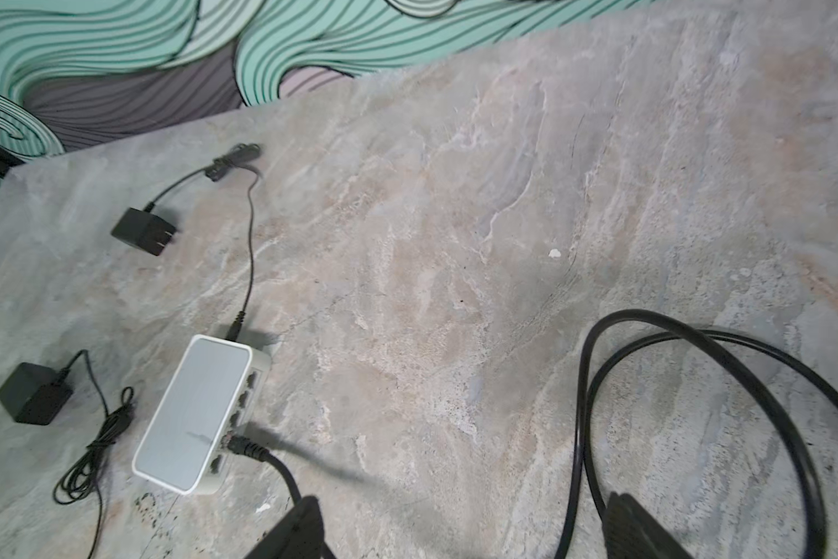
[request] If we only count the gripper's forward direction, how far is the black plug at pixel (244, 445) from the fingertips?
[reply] 14.0 centimetres
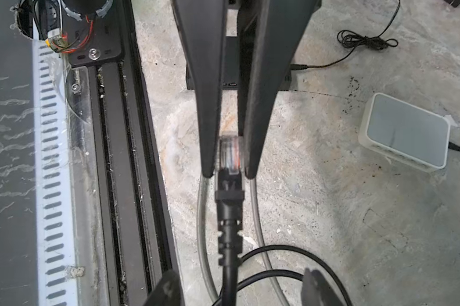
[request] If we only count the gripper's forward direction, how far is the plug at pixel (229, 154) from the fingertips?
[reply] 3.7 centimetres
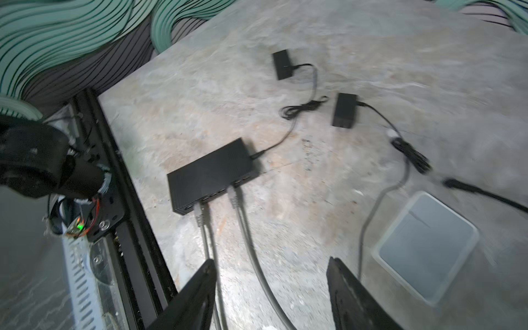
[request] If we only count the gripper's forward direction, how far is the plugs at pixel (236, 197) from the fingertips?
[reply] 17.3 centimetres
